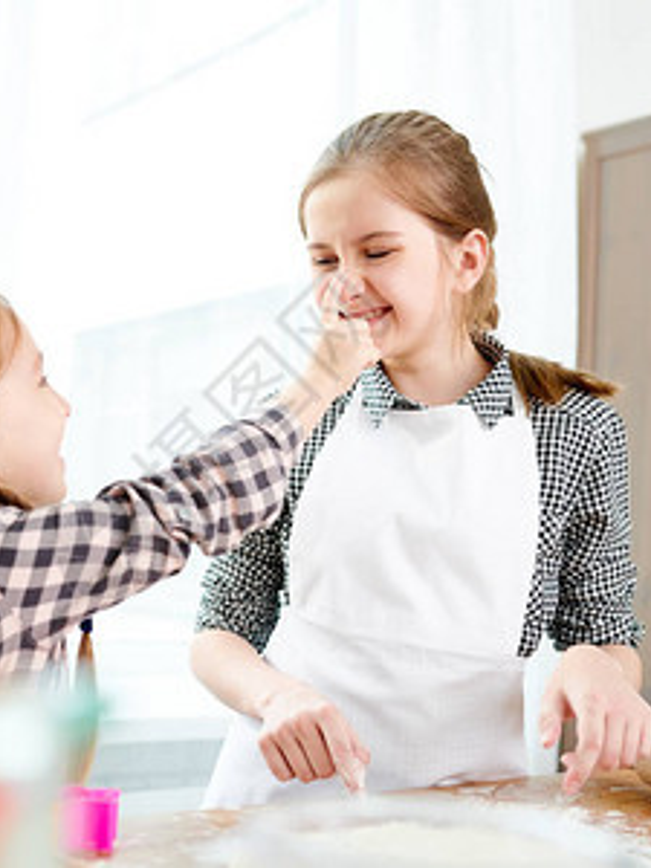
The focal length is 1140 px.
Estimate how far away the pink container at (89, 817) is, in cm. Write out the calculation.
Endpoints: (92, 787), (93, 856)
Physical size ~ 4.0 cm
Size in the image = sqrt((93 - 92)**2 + (856 - 787)**2) = 69 px
Distance = focal length * physical size / size in the image = 1140 * 4.0 / 69 = 66.1 cm
